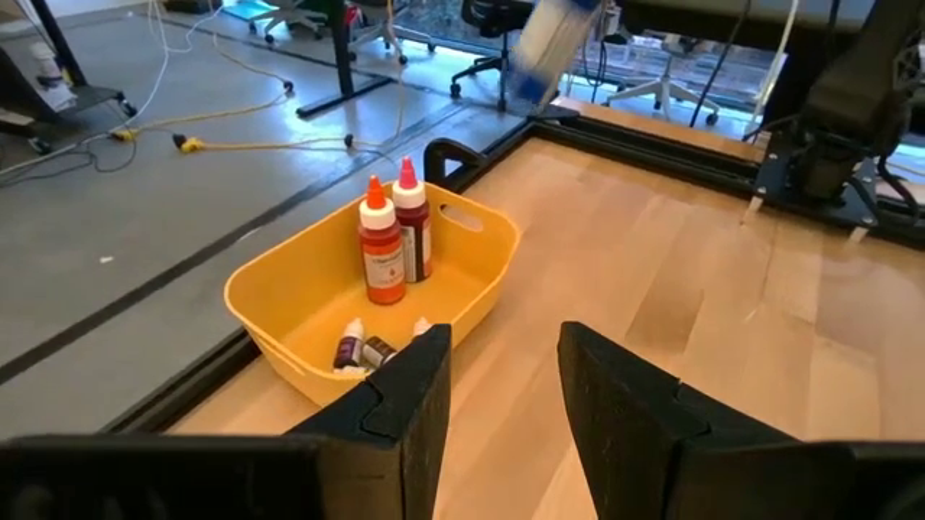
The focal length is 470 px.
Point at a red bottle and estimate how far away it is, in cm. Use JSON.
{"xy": [380, 231], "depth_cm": 37.4}
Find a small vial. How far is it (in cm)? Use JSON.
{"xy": [373, 348], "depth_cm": 36.4}
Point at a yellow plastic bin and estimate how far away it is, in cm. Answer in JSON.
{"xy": [297, 289], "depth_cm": 38.1}
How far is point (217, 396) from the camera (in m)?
0.344
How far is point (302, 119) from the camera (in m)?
2.768
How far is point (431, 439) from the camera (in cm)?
7.8
